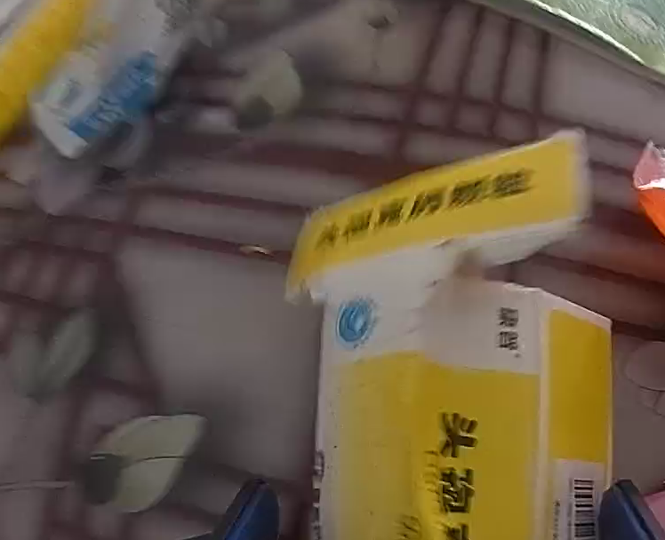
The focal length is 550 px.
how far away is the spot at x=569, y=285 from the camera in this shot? about 150 mm
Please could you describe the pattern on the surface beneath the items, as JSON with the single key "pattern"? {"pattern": "dark red crossing lines with leaf shapes"}
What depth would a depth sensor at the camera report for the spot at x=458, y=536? about 90 mm
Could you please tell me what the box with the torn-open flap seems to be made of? It seems to be made of thin cardboard.
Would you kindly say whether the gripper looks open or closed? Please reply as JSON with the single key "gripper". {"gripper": "open"}
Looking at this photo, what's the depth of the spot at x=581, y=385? about 108 mm
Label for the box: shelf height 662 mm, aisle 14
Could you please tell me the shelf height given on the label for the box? The shelf height given is 662 mm.
